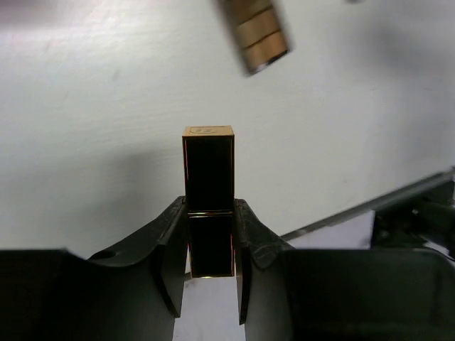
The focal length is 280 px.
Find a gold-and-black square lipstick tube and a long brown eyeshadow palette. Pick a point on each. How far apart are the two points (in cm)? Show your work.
Gold-and-black square lipstick tube: at (207, 145), depth ≈ 12.6 cm
Long brown eyeshadow palette: at (253, 20), depth ≈ 25.7 cm
Difference in the image plane ≈ 13.4 cm
Depth difference = 25.7 − 12.6 = 13.1 cm
Total distance = √(difference in the image plane² + depth difference²) = √(13.4² + 13.1²) = 18.7 cm
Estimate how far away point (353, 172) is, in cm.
37.7
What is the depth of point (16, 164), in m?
0.210
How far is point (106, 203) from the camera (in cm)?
24.7
